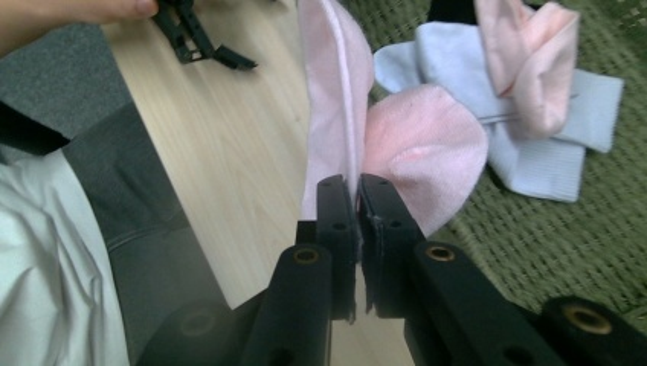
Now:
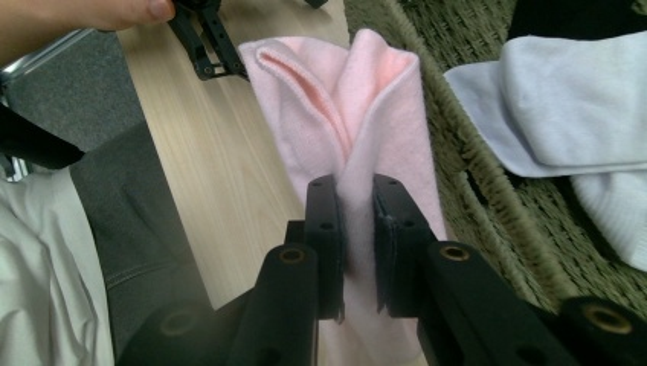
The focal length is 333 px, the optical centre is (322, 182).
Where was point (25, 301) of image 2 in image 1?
[36, 260]
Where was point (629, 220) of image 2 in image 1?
[509, 157]
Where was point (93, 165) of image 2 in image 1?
[84, 146]
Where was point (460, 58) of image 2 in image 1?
[391, 40]
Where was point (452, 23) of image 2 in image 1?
[385, 11]
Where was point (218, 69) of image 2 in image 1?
[196, 54]
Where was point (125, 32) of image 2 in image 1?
[111, 25]
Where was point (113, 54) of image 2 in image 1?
[80, 43]
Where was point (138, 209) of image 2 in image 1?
[129, 182]
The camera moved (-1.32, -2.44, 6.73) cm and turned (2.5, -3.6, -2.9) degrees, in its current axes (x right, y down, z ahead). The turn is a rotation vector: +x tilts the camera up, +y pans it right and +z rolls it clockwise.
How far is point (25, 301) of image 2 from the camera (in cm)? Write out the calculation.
In image 1: (36, 260)
Lens distortion: small
With the camera's turn undone = (36, 260) rotated by (-2.5, 3.6, 2.9) degrees = (64, 258)
Parallax in y = 258 - 301 = -43 px
Pixels from centre = 258 - 182 = 76 px
Depth = (focal length * move down - pixels from centre * move ahead) / parallax = (333 * (-2.44) - 76 * 6.73) / (-43) = (-812.52 - 511.48) / (-43) = -1324 / (-43) = 30.8 cm
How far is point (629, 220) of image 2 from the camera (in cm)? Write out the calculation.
In image 1: (509, 157)
Lens distortion: small
With the camera's turn undone = (509, 157) rotated by (-2.5, 3.6, 2.9) degrees = (538, 181)
Parallax in x = 538 - 629 = -91 px
Pixels from centre = 538 - 322 = 216 px
Depth = (focal length * move right - pixels from centre * move ahead) / parallax = (333 * (-1.32) - 216 * 6.73) / (-91) = (-439.56 - 1453.68) / (-91) = -1893.24 / (-91) = 20.8 cm
